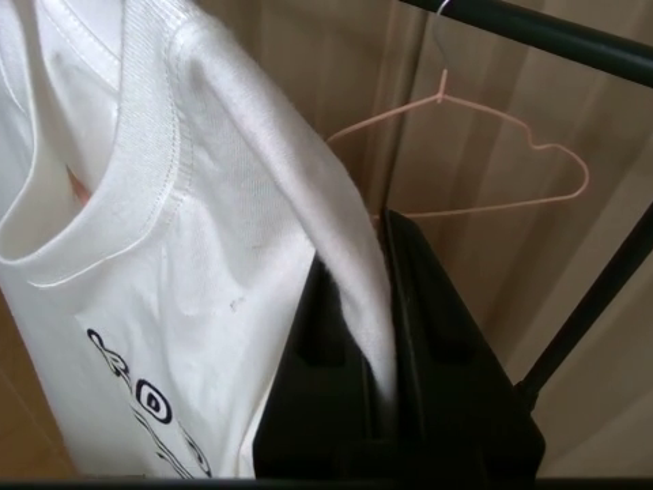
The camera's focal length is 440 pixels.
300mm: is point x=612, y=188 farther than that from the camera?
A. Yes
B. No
A.
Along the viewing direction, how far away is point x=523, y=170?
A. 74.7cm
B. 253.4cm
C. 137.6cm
A.
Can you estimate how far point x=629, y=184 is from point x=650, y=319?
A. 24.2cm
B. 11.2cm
A.
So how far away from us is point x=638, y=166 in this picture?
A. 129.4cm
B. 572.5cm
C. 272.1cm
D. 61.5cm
D.
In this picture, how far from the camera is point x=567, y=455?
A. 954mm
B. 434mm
A.
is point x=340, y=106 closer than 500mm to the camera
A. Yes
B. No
B.
